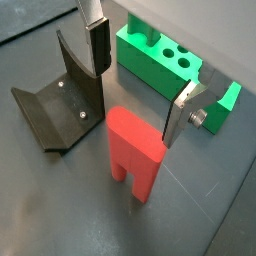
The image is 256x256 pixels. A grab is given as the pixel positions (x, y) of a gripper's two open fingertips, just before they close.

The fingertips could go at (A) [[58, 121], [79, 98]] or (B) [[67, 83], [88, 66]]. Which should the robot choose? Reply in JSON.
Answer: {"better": "B", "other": "too_narrow"}

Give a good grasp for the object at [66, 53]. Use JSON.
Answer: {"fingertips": [[64, 70], [79, 58]]}

